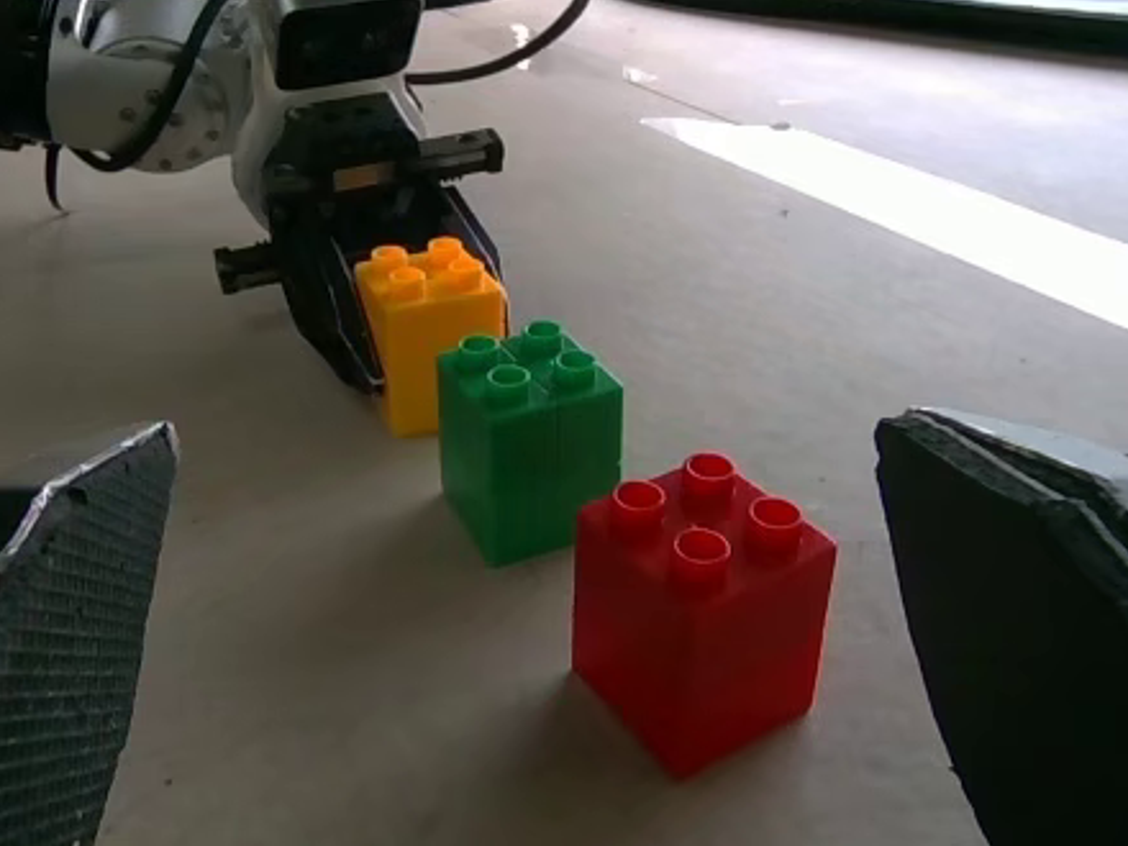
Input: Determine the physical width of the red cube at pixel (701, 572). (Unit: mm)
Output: Approx. 48 mm.
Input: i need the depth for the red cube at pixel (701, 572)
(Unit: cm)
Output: Approx. 15 cm.
